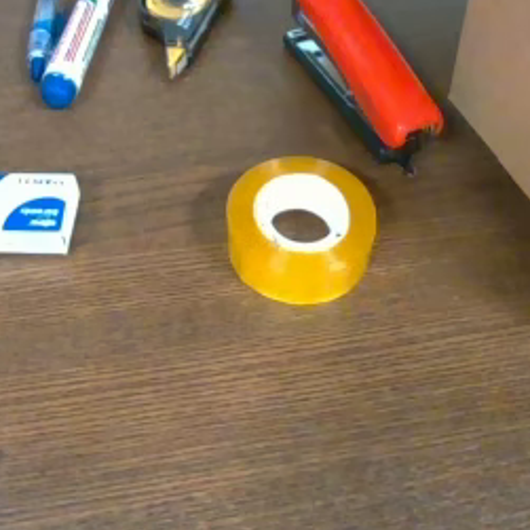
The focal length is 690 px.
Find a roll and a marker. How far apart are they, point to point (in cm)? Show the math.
Roll: at (300, 271), depth ≈ 23.6 cm
Marker: at (74, 49), depth ≈ 29.7 cm
Offset across the image ≈ 13.8 cm
Depth offset = 29.7 − 23.6 = 6.1 cm
Straight-line distance = √(offset across the image² + depth offset²) = √(13.8² + 6.1²) = 15.1 cm
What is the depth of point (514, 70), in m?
0.239
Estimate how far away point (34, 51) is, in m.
0.303
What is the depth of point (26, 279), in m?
0.246
